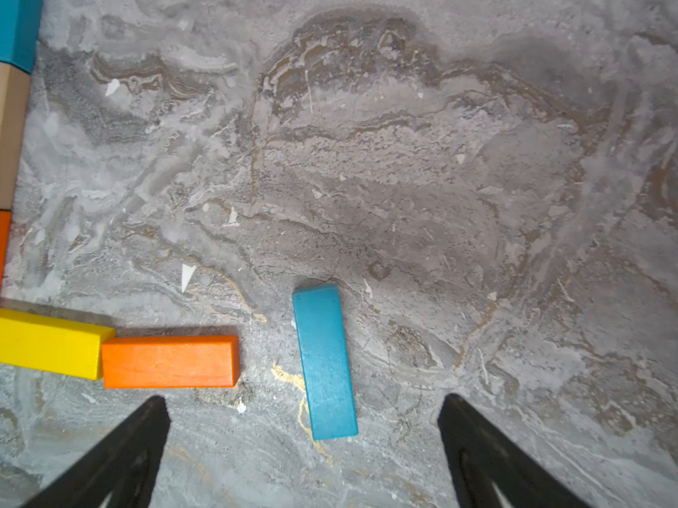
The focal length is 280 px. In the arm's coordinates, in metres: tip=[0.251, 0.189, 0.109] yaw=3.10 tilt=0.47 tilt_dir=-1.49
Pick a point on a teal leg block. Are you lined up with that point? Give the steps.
Teal leg block: at (327, 362)
Where the gripper would land: (317, 336)
Gap right in the picture ≈ 0.007 m
Gap up in the picture ≈ -0.015 m
Picture right, in the arm's axes = (cos(yaw), sin(yaw)) = (cos(3.10), sin(3.10)) = (-0.999, 0.042)
Picture up, in the arm's axes = (-sin(yaw), cos(yaw)) = (-0.042, -0.999)
Move = gap right × picture right + gap up × picture up = 0.007 × (-0.999, 0.042) + (-0.015) × (-0.042, -0.999) = (-0.006, 0.015) m
New position = tip + move = (0.251, 0.189) + (-0.006, 0.015) = (0.245, 0.204) m
Length of the move = √((-0.006)² + 0.015²) = 0.016 m
Lined up (within 0.02 m)? 0.016 < 0.02, so yes
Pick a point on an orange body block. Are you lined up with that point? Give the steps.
Orange body block: at (170, 362)
Where the gripper would land: (317, 336)
Gap right in the picture ≈ -0.096 m
Gap up in the picture ≈ -0.018 m
Picture right, in the arm's axes = (cos(yaw), sin(yaw)) = (cos(3.10), sin(3.10)) = (-0.999, 0.042)
Picture up, in the arm's axes = (-sin(yaw), cos(yaw)) = (-0.042, -0.999)
Move = gap right × picture right + gap up × picture up = -0.096 × (-0.999, 0.042) + (-0.018) × (-0.042, -0.999) = (0.097, 0.014) m
New position = tip + move = (0.251, 0.189) + (0.097, 0.014) = (0.348, 0.203) m
Length of the move = √(0.097² + 0.014²) = 0.098 m
Lined up (within 0.02 m)? 0.098 ≥ 0.02, so no
